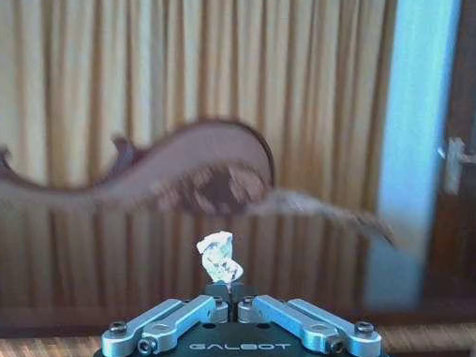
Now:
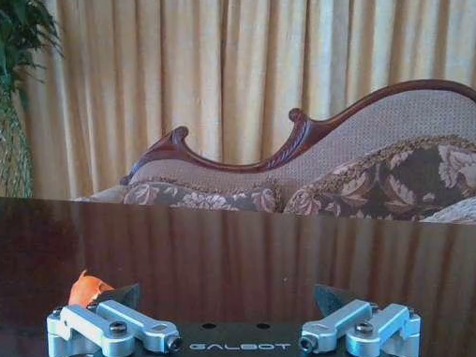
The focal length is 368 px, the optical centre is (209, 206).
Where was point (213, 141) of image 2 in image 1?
[39, 163]
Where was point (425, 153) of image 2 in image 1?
[221, 173]
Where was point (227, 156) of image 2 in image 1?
[54, 178]
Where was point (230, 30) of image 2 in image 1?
[54, 57]
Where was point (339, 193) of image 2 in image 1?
[156, 208]
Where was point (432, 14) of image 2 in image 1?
[227, 67]
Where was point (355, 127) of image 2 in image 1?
[169, 153]
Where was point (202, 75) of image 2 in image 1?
[26, 97]
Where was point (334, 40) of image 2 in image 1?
[153, 78]
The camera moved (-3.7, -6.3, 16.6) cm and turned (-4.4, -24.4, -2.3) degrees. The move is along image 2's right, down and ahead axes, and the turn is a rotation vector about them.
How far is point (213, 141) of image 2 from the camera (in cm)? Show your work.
In image 1: (39, 163)
Lens distortion: small
Without the rotation = (39, 163) rotated by (4.4, 24.4, 2.3) degrees = (208, 136)
Shift in x = 208 - 213 = -5 px, too small to triangulate
Depth ~ 228.5 cm
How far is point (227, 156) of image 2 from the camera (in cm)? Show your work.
In image 1: (54, 178)
Lens distortion: small
Without the rotation = (54, 178) rotated by (4.4, 24.4, 2.3) degrees = (220, 150)
Shift in x = 220 - 227 = -7 px, too small to triangulate
Depth ~ 234.1 cm
